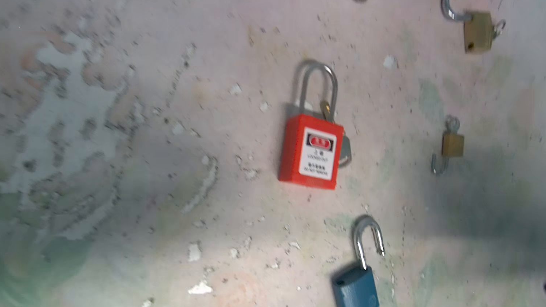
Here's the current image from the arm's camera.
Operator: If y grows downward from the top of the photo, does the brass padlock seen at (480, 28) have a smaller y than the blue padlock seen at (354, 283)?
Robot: Yes
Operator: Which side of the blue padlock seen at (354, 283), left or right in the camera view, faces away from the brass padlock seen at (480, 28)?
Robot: Left
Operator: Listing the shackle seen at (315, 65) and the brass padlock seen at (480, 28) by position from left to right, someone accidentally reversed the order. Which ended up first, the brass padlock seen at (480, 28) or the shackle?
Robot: The brass padlock
